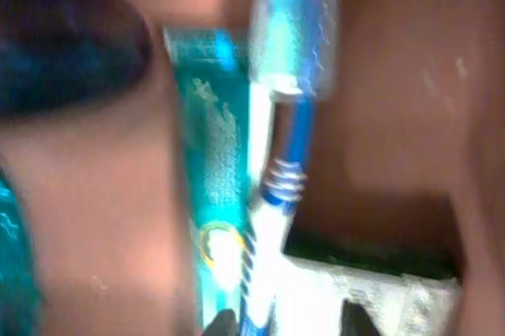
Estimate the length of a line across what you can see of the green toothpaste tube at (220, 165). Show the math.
Actual size ≈ 9.6 cm
Edges: (204, 29), (238, 313)
Size in the image = √((238 − 204)² + (313 − 29)²) = 286 px
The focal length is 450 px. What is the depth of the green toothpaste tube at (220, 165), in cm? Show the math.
Distance = focal length × actual size / size in the image = 450 × 9.6 / 286 = 15.1 cm
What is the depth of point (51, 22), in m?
0.103
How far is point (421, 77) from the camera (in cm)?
14.6
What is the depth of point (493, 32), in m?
0.141
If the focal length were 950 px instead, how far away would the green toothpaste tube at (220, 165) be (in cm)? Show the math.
Distance = focal length × actual size / size in the image = 950 × 9.6 / 286 = 31.9 cm
